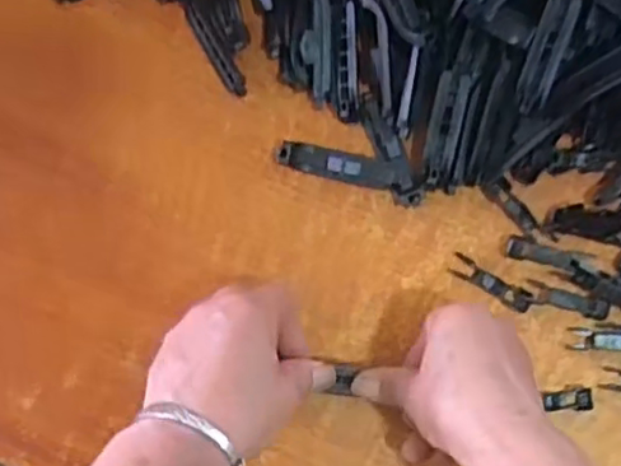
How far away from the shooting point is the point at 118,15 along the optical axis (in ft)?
1.723

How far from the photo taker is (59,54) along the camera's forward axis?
521 mm

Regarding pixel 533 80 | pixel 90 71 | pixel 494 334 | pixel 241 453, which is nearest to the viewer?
pixel 241 453

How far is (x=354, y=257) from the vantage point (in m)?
0.499

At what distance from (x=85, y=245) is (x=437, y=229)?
0.709 ft

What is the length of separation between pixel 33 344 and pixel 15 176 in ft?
0.337

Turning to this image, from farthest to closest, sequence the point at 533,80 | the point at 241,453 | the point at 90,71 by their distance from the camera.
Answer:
the point at 90,71
the point at 533,80
the point at 241,453

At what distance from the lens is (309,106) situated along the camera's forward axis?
0.515 metres

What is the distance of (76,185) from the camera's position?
508 millimetres

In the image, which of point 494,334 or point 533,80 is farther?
point 533,80

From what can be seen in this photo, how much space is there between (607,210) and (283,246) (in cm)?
20.4

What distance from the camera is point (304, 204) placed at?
0.507 meters

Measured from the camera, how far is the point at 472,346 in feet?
1.324

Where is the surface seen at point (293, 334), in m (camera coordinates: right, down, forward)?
(-0.010, 0.059, 0.460)

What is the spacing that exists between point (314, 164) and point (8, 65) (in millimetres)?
198

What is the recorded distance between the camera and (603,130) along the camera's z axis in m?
0.479

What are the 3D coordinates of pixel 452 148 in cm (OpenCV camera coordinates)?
(8.6, -5.1, 48.9)

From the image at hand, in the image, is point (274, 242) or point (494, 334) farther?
point (274, 242)

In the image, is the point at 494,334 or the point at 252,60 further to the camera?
the point at 252,60

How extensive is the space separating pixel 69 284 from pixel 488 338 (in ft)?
0.841

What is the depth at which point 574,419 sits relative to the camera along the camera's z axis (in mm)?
480

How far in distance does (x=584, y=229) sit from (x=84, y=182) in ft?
1.015

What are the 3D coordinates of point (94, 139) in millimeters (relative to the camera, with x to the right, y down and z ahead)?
(-131, -56, 513)
